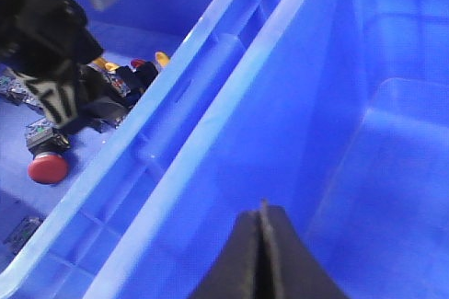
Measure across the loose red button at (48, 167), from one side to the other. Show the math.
True span ≈ 3.2 cm
Edge pixels: (48, 152), (48, 184)
Span in the image = 184 - 152 = 32 px
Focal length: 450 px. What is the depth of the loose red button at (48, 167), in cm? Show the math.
Distance from the camera = focal length × true span / span in the image = 450 × 3.2 / 32 = 45.0 cm
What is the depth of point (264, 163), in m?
0.272
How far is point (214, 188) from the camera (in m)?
0.237
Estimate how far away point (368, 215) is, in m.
0.336
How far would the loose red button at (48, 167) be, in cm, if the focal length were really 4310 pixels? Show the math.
Distance from the camera = focal length × true span / span in the image = 4310 × 3.2 / 32 = 431.0 cm
